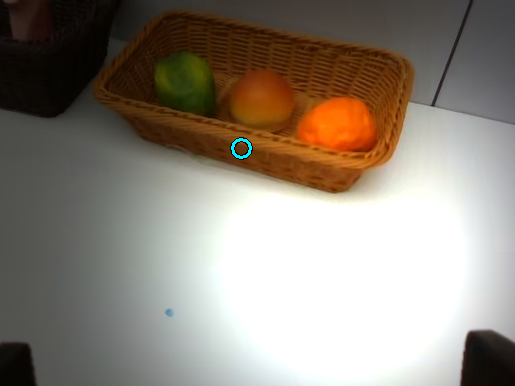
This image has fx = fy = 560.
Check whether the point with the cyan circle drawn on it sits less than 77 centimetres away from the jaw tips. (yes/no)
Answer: yes
